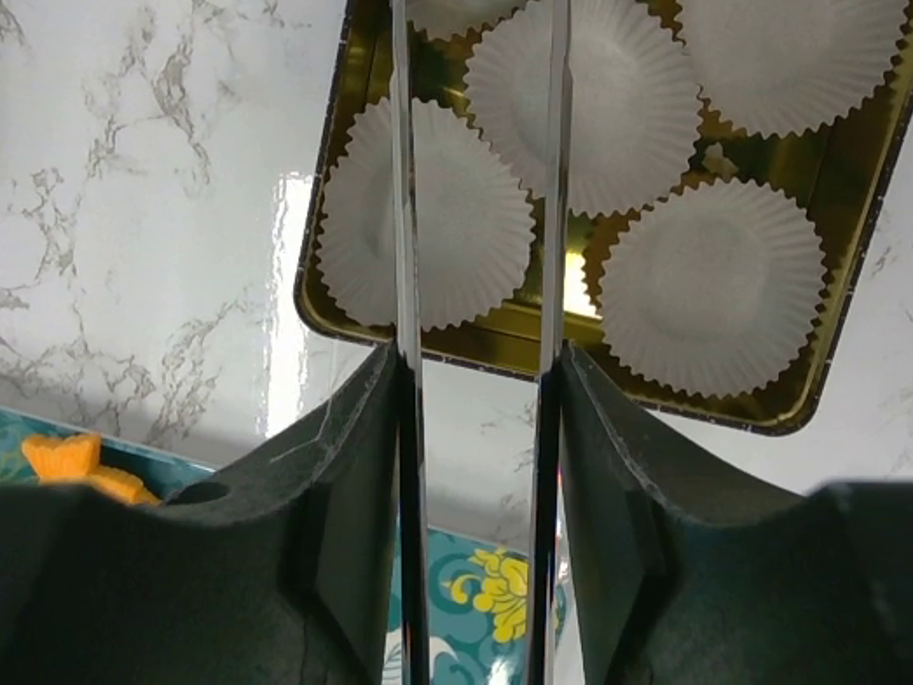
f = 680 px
How far is the tray at (835, 168) from my fingertips (cm)? -> approx. 14.4 centimeters
Fingertips to the white paper cup at (793, 4), what's the distance (cm)? -> approx. 15.7 centimeters
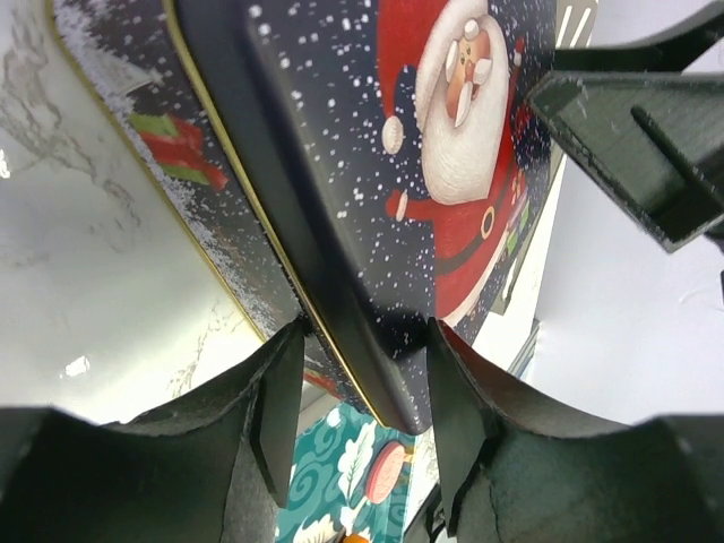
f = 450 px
How far is the Santa lid at (419, 31) from my fingertips (cm)? -> approx. 8.9 centimeters
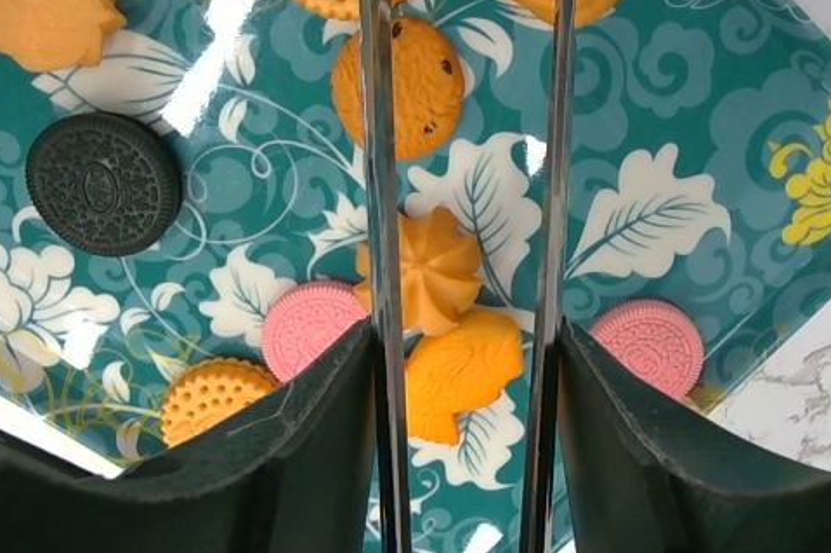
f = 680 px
How far is the orange cookie at (429, 84) from my fingertips (cm)? -> approx. 9.2 centimeters
